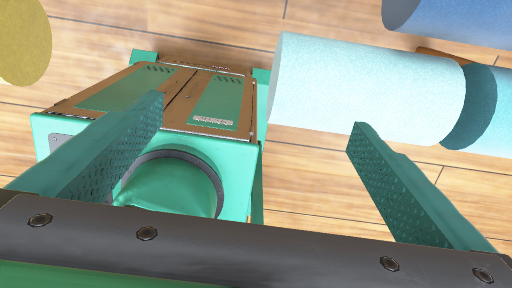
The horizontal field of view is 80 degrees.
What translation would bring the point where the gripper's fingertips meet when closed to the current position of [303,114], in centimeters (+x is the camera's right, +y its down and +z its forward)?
(5.6, -2.1, 15.7)

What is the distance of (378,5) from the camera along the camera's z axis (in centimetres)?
114.2

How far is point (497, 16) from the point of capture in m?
0.317

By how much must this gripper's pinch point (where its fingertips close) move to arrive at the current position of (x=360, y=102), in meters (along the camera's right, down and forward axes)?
(0.120, -0.034, 0.144)

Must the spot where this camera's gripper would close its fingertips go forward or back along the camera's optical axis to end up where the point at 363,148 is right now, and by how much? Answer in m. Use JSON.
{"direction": "back", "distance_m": 0.024}

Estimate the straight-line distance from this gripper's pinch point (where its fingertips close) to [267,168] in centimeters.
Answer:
125.8

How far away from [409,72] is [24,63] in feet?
1.569

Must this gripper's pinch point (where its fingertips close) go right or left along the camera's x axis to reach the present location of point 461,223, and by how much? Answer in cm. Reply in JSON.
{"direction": "right", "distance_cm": 7.5}

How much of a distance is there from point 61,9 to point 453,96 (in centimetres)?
134.0

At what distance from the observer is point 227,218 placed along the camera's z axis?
0.608 meters

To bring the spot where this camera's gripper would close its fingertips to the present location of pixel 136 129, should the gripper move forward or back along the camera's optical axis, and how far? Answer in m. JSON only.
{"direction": "back", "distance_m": 0.052}

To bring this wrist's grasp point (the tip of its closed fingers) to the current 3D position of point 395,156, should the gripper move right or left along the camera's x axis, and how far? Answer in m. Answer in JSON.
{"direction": "right", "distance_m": 0.072}

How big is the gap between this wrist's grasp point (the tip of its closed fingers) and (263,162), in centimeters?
124.0

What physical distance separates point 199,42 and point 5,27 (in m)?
0.896

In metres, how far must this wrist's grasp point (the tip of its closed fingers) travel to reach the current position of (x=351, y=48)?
0.214

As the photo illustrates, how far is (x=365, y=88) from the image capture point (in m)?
0.347

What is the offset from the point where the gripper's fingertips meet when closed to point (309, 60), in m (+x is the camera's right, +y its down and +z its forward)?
(0.059, -0.080, 0.136)

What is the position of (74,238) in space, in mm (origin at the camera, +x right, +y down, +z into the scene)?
(-39, 21, 66)

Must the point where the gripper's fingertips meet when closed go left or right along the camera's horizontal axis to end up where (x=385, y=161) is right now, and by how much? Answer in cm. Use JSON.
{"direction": "right", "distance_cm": 6.5}

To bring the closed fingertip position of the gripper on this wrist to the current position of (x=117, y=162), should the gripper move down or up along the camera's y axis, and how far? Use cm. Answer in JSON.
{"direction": "down", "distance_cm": 2.3}
